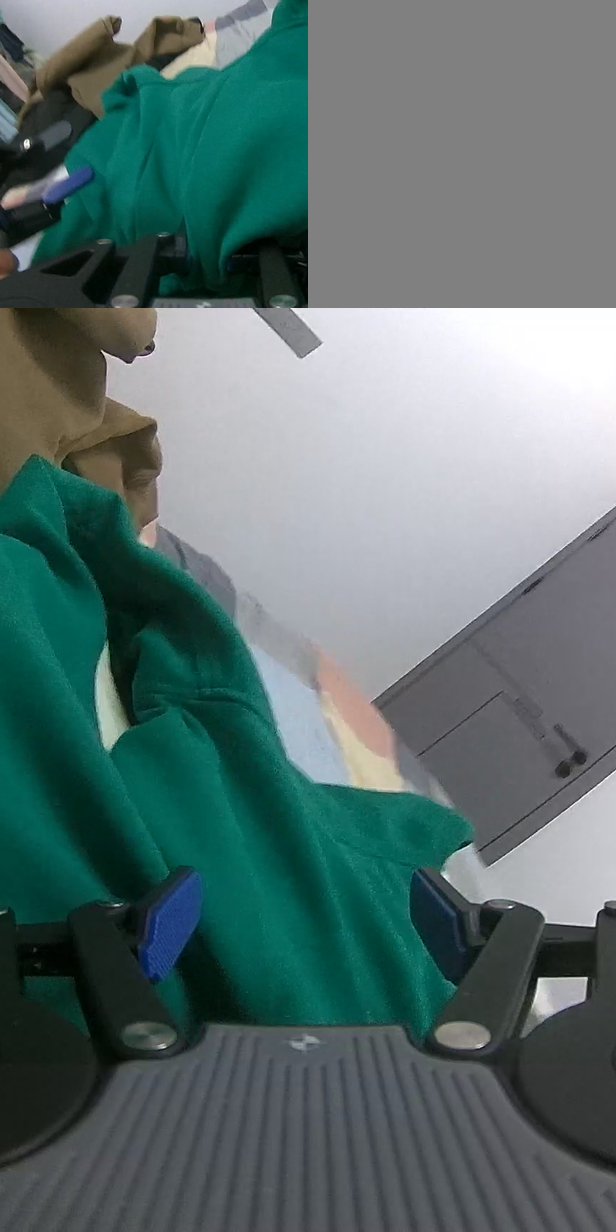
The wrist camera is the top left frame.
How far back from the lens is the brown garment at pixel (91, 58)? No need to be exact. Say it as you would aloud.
Twenty-six inches.
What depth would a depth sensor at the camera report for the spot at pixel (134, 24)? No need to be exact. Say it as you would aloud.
Seventy-one inches.
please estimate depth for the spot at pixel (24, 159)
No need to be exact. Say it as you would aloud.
Eight inches.
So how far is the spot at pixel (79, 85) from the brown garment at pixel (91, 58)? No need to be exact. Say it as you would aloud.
Three inches.
